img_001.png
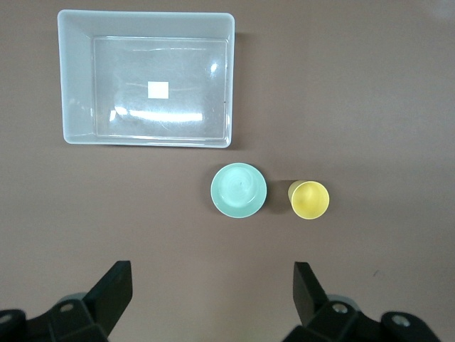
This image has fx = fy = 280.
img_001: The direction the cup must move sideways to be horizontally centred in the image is left.
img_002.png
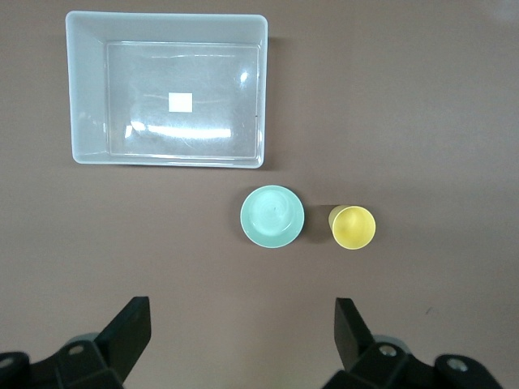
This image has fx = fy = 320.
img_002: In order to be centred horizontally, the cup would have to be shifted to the left.
